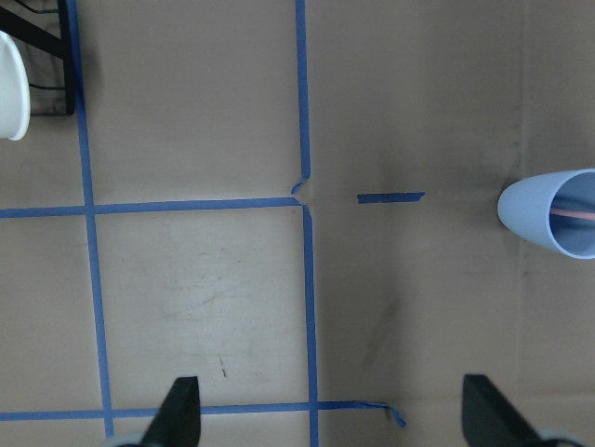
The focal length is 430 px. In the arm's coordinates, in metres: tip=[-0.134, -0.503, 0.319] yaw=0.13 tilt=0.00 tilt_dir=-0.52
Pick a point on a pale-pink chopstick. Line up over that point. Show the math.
Pale-pink chopstick: pixel (577, 214)
Spot straight below the gripper: (310, 245)
Error right in the picture ≈ 0.266 m
Error up in the picture ≈ 0.037 m
Picture right, in the arm's axes = (cos(yaw), sin(yaw)) = (cos(0.13), sin(0.13)) = (0.992, 0.130)
Picture up, in the arm's axes = (-sin(yaw), cos(yaw)) = (-0.130, 0.992)
Move = error right * picture right + error up * picture up = 0.266 * (0.992, 0.130) + 0.037 * (-0.130, 0.992) = (0.259, 0.071) m
New position = tip + move = (-0.134, -0.503) + (0.259, 0.071) = (0.125, -0.432) m
Distance to move = sqrt(0.259^2 + 0.071^2) = 0.269 m
Lined up already (within 0.02 m)? 0.269 >= 0.02, so no
